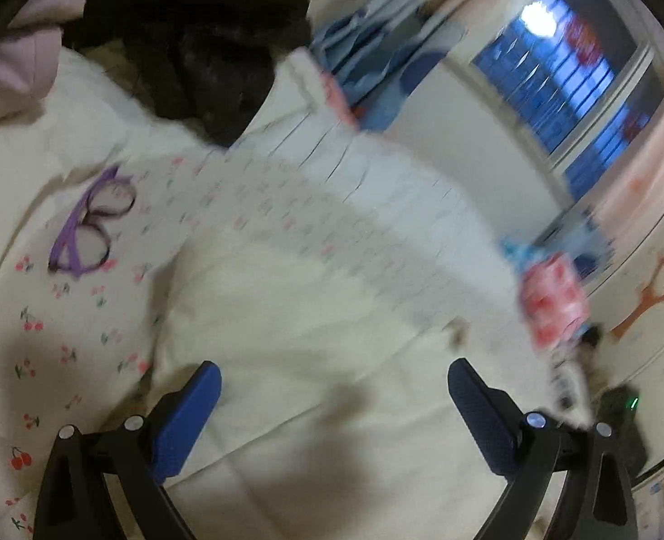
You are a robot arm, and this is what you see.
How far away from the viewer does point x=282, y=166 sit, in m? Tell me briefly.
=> Point x=282, y=166 sits 0.370 m from the camera.
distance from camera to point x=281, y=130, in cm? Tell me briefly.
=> The range from the camera to point x=281, y=130 is 43.1 cm.
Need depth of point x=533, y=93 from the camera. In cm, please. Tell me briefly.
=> Point x=533, y=93 appears at a camera distance of 80.9 cm.
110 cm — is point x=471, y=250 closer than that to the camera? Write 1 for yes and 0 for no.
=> 1
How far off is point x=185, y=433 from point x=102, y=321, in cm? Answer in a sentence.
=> The segment joining point x=102, y=321 and point x=185, y=433 has a length of 10.7 cm.
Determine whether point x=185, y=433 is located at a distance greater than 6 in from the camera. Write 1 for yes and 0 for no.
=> 0
